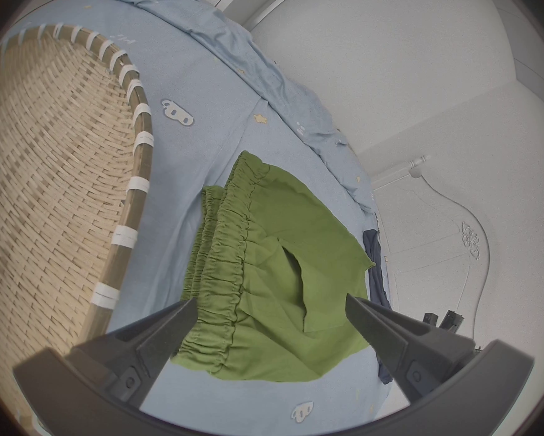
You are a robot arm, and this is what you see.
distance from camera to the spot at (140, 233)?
10.8 centimetres
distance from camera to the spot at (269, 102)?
38.9 centimetres
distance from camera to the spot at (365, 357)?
31.7 centimetres
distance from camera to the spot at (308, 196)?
20.7 centimetres
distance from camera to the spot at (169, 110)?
16.2 centimetres
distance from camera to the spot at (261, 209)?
17.5 centimetres
